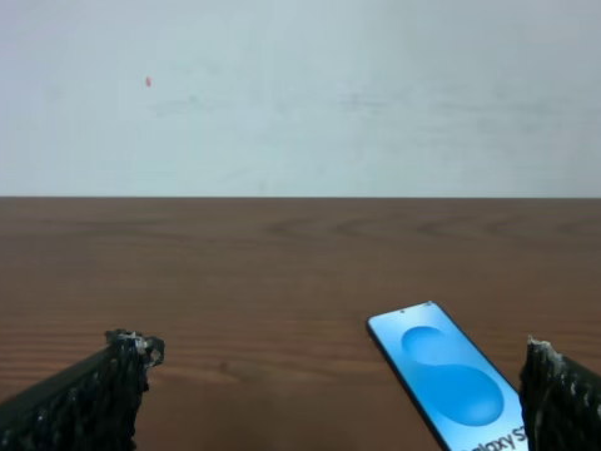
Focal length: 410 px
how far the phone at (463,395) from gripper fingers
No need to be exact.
It's 24 centimetres.
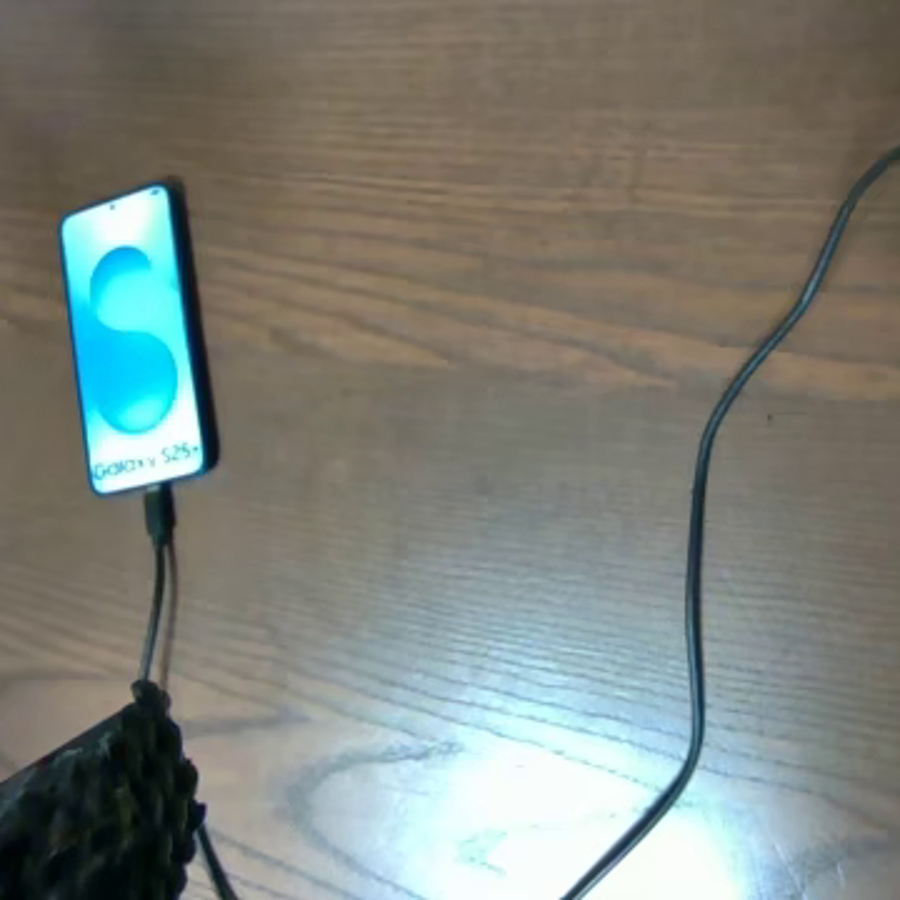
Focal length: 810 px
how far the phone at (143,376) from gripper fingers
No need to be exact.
It's 40 centimetres.
